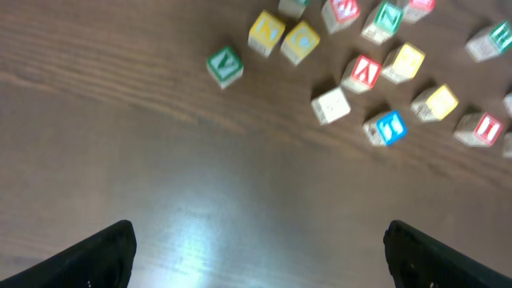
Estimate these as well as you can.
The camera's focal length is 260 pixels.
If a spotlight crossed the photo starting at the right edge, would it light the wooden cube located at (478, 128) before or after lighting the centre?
before
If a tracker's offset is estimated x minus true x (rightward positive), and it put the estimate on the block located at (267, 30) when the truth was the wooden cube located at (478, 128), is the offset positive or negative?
negative
